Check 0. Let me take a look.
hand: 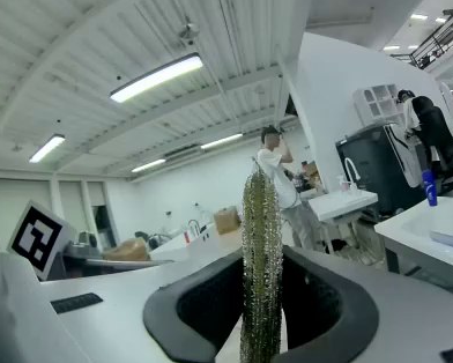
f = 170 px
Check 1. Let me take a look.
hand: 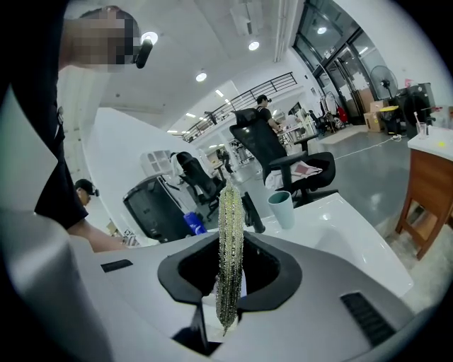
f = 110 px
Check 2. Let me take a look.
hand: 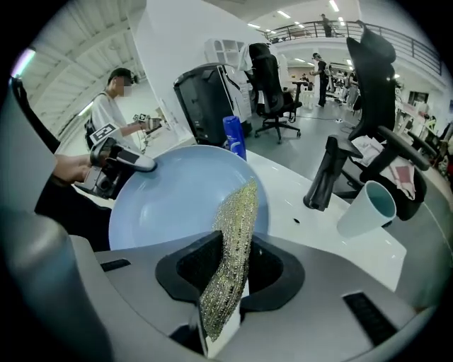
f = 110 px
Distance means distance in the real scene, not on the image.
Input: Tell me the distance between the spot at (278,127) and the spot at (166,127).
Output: 1.62 metres.
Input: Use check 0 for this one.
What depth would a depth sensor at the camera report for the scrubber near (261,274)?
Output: 0.08 metres.
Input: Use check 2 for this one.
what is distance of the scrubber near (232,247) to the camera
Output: 0.08 metres.
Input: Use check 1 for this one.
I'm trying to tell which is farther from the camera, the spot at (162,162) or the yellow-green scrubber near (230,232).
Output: The spot at (162,162).
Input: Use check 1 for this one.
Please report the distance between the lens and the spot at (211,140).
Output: 5.61 metres.
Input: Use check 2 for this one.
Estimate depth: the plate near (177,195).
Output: 0.19 metres.
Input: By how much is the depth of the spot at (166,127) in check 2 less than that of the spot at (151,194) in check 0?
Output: 3.56 metres.
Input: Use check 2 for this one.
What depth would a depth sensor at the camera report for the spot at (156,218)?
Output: 0.17 metres.
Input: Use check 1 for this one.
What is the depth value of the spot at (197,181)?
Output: 1.46 metres.
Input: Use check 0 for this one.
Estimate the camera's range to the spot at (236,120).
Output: 3.98 metres.
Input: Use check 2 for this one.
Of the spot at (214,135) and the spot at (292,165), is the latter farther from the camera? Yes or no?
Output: No.
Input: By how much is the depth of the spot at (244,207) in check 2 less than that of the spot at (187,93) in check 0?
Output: 2.60 metres.
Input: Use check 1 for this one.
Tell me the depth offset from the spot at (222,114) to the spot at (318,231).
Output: -4.92 metres.
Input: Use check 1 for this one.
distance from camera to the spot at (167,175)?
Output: 1.47 metres.
